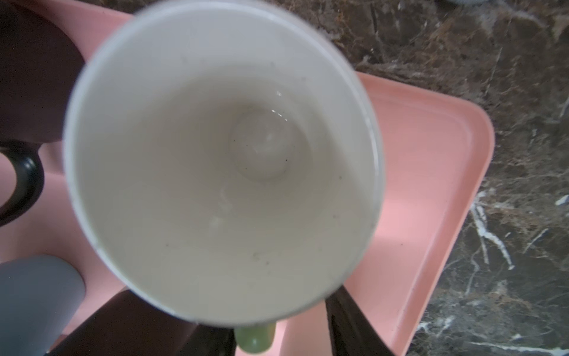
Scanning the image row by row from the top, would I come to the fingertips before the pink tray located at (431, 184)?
no

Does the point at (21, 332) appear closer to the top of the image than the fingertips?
no

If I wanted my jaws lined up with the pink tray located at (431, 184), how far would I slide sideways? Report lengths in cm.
12.1 to the right

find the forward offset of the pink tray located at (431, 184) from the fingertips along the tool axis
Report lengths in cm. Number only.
7.8

